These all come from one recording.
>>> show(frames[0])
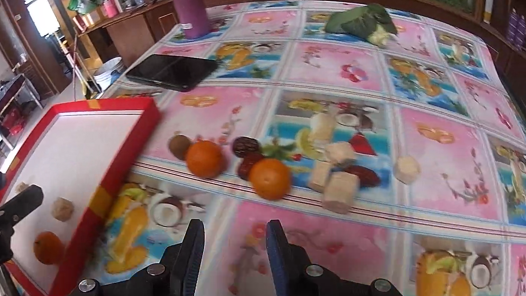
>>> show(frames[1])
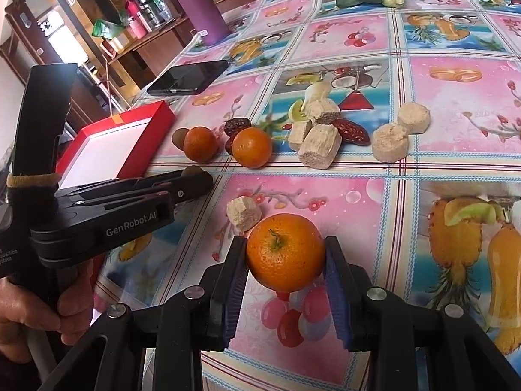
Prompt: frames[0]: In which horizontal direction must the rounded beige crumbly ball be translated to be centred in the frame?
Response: right

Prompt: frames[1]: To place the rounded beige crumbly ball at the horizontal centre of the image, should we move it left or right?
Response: left

